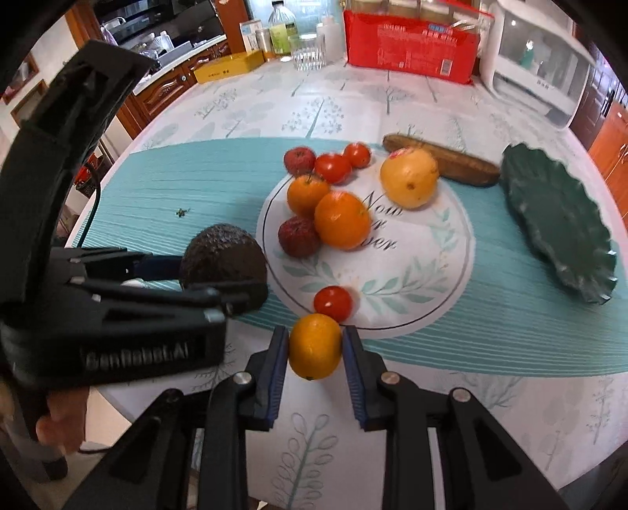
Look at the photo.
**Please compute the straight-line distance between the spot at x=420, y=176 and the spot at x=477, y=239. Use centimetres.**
8.5 centimetres

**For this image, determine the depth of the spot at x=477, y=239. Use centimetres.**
18.9 centimetres

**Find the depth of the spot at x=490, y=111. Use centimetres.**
28.8 centimetres

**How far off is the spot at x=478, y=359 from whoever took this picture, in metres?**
0.147 metres

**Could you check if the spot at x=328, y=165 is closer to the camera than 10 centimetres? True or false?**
false

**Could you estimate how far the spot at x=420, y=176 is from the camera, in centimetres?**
16.9 centimetres

